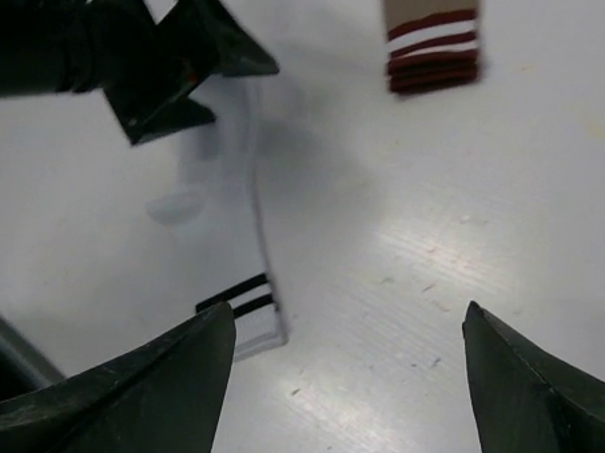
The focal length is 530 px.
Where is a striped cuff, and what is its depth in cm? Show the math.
Pixel: (433, 51)
Edge pixels: (388, 58), (478, 45)
Size in the image = √((478 - 388)² + (58 - 45)²) = 91 px
Physical size ≈ 7.1 cm
Distance = focal length · physical size / size in the image = 530 · 7.1 / 91 = 41.4 cm
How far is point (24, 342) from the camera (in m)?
0.510
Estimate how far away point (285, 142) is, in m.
0.452
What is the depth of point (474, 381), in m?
0.137
